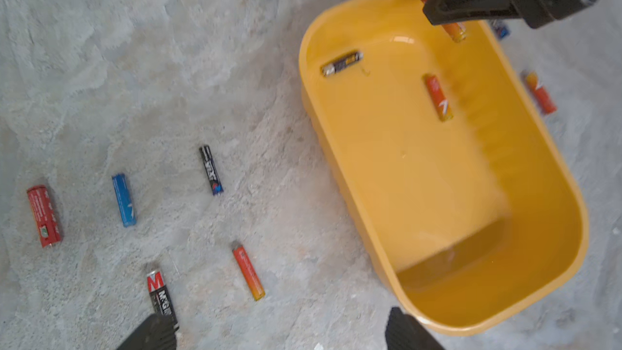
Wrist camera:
| the orange-red battery at (239, 251) lateral position vs fingertips | 4 centimeters left |
| fingertips → the shallow yellow plastic storage box at (462, 194) | 26 centimeters |
| the blue battery at (119, 182) distance along gripper axis | 16 centimeters |
| sensor-to-orange-red battery at (239, 251) distance | 27 centimeters |
